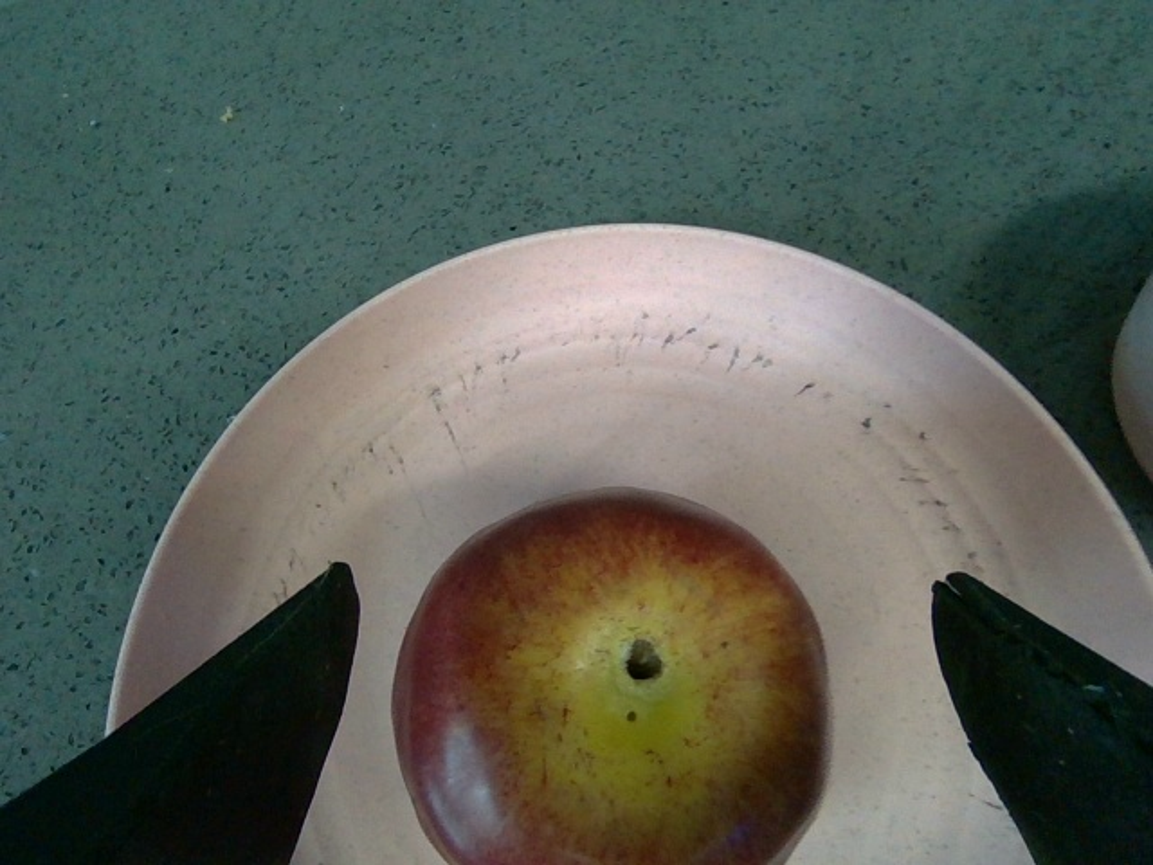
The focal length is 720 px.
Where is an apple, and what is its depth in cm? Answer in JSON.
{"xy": [609, 685], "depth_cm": 10.3}
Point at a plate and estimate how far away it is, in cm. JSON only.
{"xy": [739, 373], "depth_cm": 20.2}
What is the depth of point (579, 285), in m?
0.20
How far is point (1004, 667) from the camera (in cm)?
8.5
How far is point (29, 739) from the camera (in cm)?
18.0
